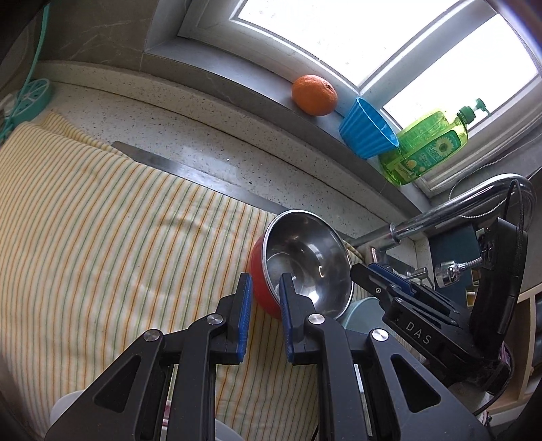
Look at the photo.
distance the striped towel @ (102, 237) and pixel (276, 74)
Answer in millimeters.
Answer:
Looks like 372 millimeters.
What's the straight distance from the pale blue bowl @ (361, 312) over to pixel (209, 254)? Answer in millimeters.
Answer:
Approximately 169 millimeters.
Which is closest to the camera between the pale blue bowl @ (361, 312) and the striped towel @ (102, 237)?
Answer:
The striped towel, I think.
